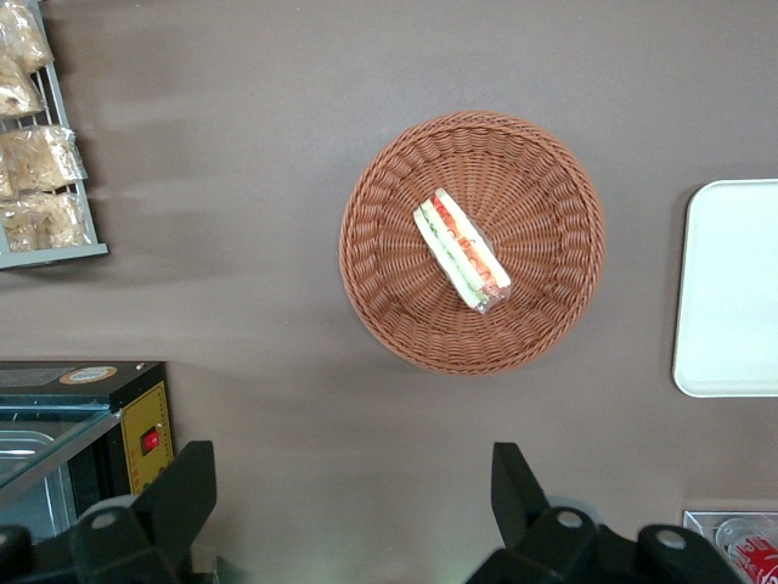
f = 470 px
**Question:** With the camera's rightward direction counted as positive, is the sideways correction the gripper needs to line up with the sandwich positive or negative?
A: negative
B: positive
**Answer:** B

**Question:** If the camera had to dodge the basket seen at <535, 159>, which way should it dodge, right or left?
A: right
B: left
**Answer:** B

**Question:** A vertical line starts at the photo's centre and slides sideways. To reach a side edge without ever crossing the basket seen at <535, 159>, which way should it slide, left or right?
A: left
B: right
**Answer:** A

